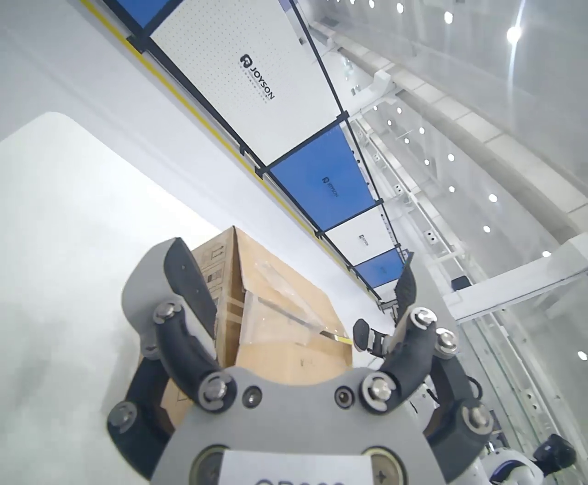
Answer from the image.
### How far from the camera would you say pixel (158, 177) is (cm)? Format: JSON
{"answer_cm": 124.7}

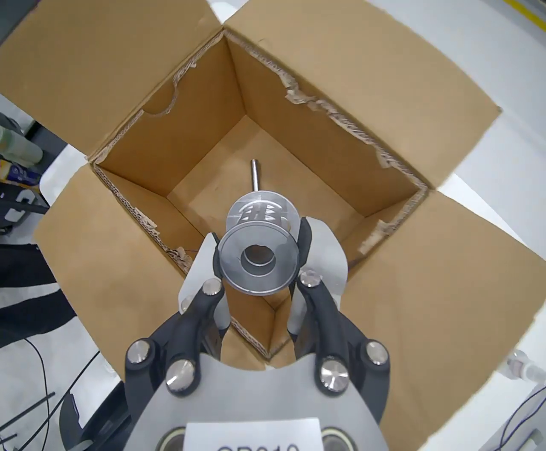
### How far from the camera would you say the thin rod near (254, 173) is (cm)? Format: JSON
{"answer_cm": 35.9}

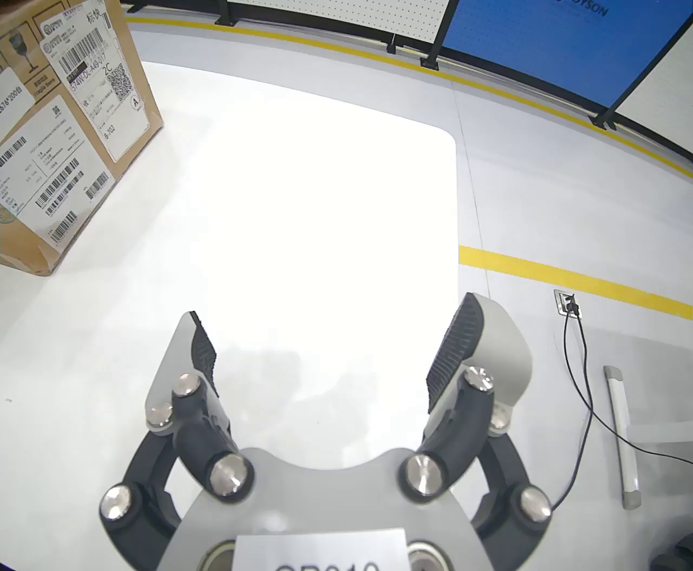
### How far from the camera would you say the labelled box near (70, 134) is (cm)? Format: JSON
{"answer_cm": 21.3}

